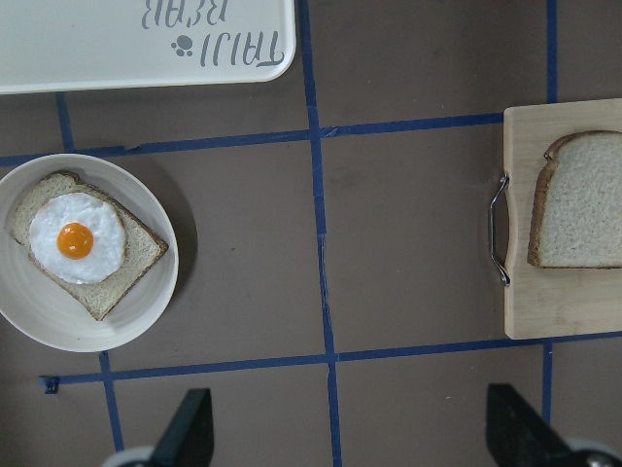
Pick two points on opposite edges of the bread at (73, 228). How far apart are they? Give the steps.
Physical span ≈ 13.7 cm
Edge pixels: (30, 189), (134, 284)
Span in pixels = √((134 − 30)² + (284 − 189)²) = 141 px
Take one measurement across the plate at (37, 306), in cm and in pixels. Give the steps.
Physical span ≈ 19.8 cm
Edge pixels: (89, 157), (89, 351)
Span in pixels = 351 − 157 = 194 px
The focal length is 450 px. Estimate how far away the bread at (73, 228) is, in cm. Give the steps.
Depth = focal length × physical span / span in pixels = 450 × 13.7 / 141 = 43.7 cm
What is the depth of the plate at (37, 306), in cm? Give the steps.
Depth = focal length × physical span / span in pixels = 450 × 19.8 / 194 = 45.9 cm
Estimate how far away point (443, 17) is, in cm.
43.3
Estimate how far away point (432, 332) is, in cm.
48.9
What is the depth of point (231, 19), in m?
0.430
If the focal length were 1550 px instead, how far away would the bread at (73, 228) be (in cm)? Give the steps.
Depth = focal length × physical span / span in pixels = 1550 × 13.7 / 141 = 150.6 cm
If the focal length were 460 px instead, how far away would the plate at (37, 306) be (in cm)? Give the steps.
Depth = focal length × physical span / span in pixels = 460 × 19.8 / 194 = 46.9 cm
